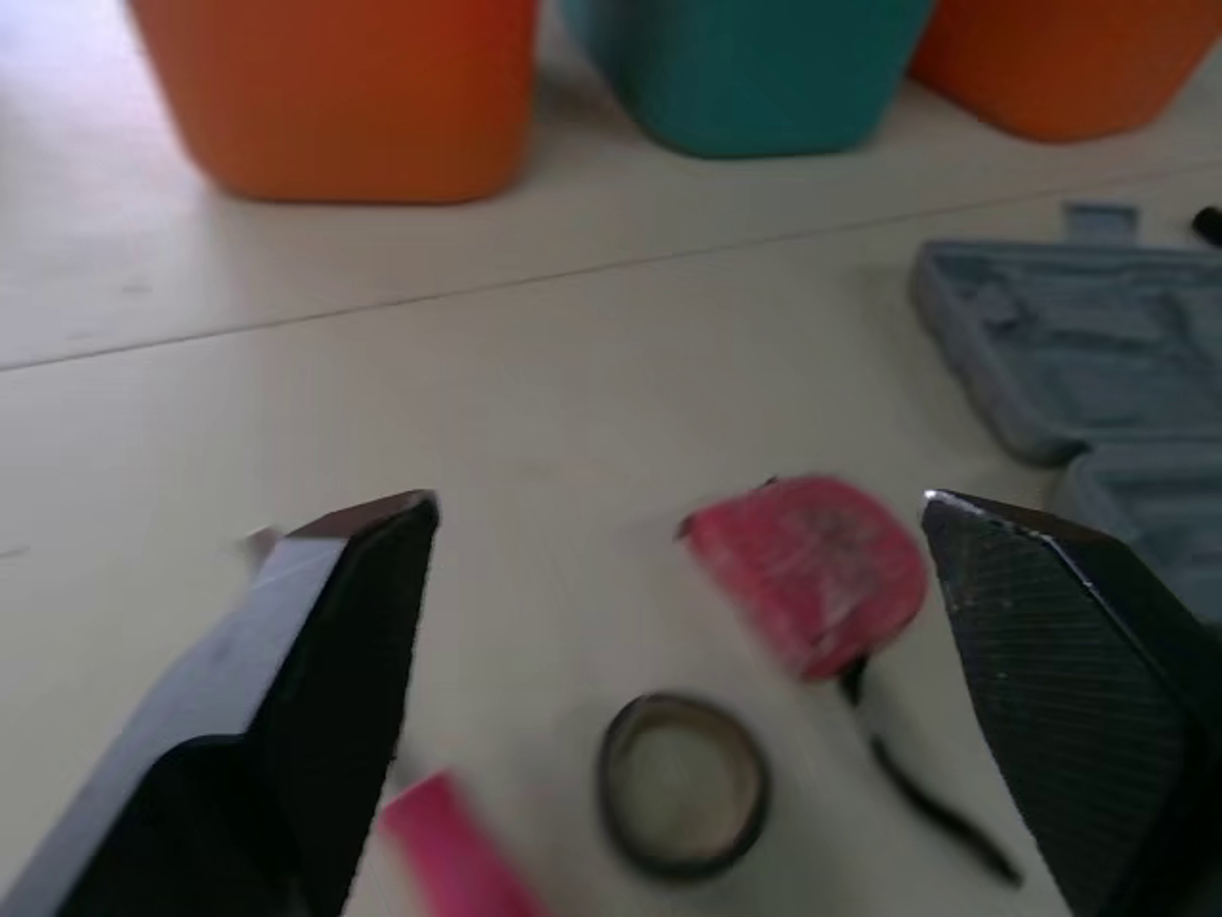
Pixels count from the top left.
Hey, how wide's the black tape roll @ x=694, y=851? Give it in inches. Just the number.
1.6
